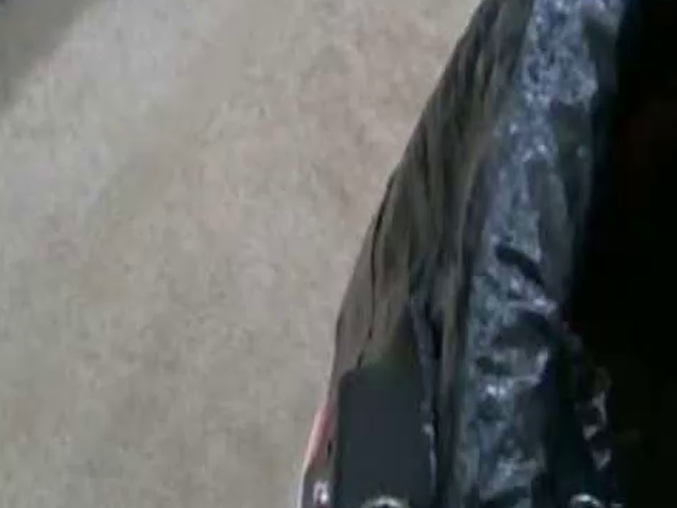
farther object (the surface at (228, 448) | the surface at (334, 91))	surface at (334, 91)
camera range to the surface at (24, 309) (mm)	487
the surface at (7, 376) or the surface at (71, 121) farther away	surface at (71, 121)
